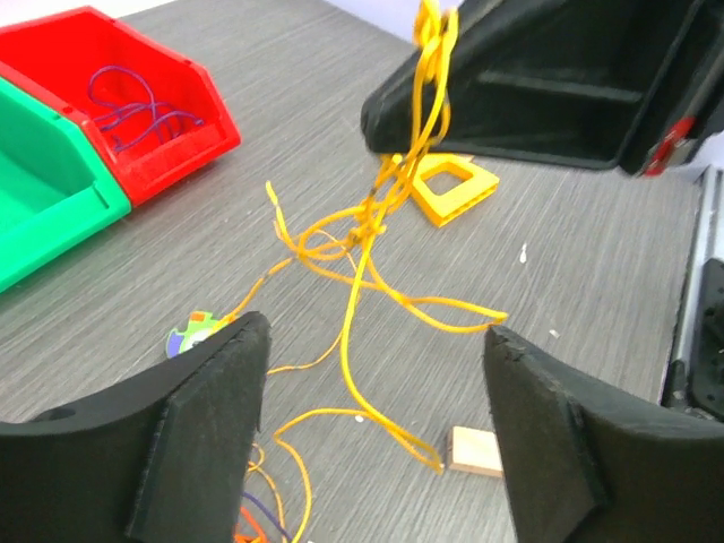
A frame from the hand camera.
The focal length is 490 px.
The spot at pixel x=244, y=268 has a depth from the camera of 0.39 m.
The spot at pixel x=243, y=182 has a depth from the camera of 0.45 m.
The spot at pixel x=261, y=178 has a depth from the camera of 0.46 m.
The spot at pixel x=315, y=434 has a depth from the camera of 0.32 m.
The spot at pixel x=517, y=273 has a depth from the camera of 0.44 m.
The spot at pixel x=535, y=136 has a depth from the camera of 0.15 m.
